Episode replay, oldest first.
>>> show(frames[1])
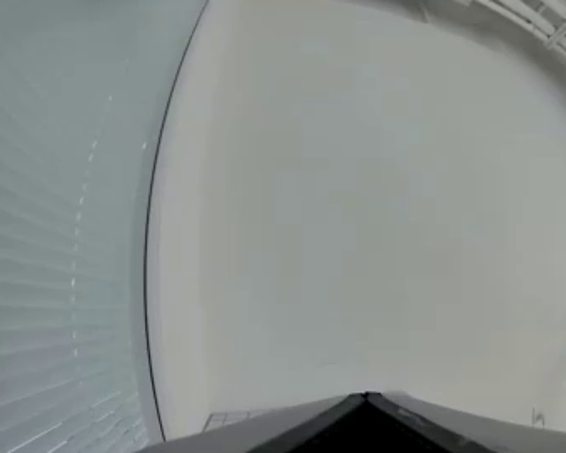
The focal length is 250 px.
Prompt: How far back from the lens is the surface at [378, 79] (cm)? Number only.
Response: 96.0

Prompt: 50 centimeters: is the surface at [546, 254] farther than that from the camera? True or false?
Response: true

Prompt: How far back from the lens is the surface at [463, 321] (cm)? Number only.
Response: 67.7

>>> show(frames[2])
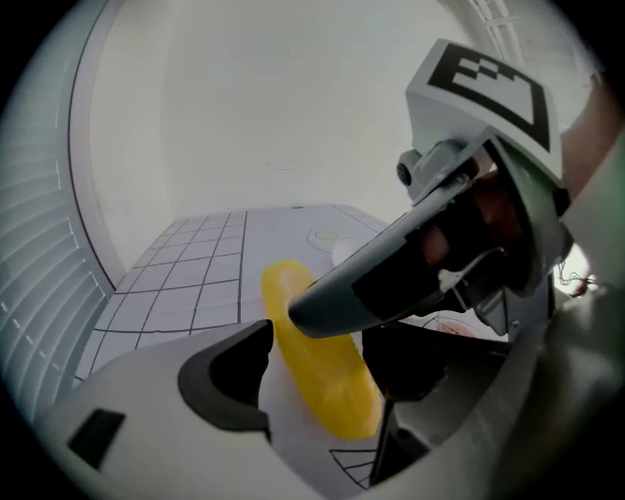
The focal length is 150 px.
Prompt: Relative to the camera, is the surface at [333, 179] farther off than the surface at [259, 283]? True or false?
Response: true

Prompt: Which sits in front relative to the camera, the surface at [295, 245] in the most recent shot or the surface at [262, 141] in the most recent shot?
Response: surface at [295, 245] in the most recent shot

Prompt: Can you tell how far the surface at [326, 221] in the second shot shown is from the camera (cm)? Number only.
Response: 38.2

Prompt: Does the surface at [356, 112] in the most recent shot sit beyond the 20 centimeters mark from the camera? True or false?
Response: true

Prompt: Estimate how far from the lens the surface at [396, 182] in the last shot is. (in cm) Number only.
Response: 58.0

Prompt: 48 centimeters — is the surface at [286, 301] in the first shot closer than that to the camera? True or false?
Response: false

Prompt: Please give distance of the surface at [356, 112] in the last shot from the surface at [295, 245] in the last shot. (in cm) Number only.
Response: 50.4

